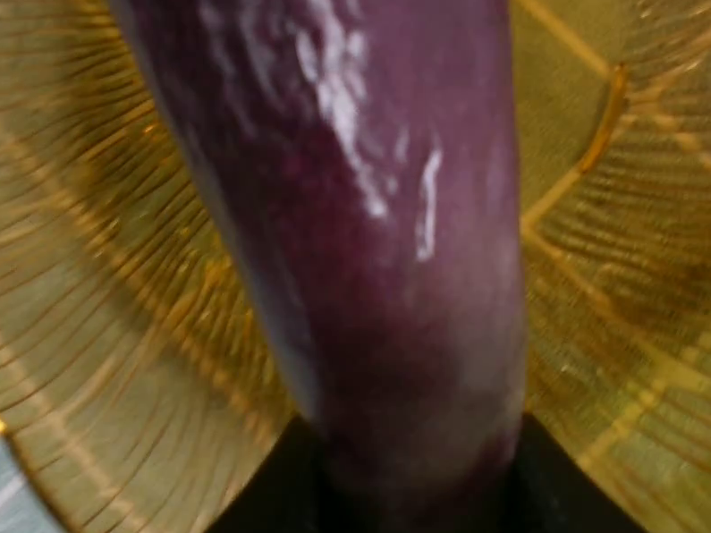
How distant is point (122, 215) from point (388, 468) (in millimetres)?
147

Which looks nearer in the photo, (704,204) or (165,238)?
(704,204)

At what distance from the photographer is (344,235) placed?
0.065 m

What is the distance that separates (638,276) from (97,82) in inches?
5.75

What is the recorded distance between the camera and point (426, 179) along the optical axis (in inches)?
2.53

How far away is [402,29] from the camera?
58 mm

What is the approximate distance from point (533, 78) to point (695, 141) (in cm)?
4.0

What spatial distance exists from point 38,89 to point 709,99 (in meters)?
0.166

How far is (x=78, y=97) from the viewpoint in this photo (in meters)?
0.216

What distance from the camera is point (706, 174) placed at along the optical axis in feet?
0.596

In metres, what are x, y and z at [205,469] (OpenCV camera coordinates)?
(-0.035, 0.047, 0.189)

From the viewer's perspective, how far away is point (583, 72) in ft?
0.630

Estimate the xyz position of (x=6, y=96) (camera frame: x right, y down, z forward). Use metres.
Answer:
(-0.088, -0.043, 0.210)

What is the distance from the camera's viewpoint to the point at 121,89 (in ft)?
0.717

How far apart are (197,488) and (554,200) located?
4.18 inches

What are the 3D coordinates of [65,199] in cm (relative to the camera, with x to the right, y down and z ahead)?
(-7.4, -1.7, 21.1)

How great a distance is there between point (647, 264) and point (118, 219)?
131 millimetres

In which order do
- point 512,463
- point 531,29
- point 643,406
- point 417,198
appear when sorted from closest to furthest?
1. point 417,198
2. point 512,463
3. point 643,406
4. point 531,29

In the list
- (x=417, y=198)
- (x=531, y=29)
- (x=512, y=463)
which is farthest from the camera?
(x=531, y=29)

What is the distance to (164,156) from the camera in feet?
0.708

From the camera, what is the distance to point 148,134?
217mm

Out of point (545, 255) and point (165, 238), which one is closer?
point (545, 255)
